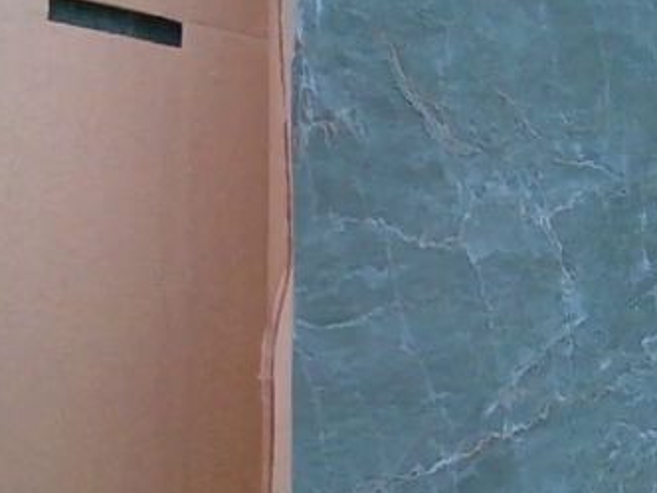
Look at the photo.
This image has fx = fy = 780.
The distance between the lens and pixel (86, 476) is 11 cm.
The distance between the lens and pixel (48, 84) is 11 cm.
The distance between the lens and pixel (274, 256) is 13 cm.
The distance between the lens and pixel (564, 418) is 17 cm.
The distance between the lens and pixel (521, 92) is 17 cm.
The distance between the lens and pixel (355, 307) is 14 cm.
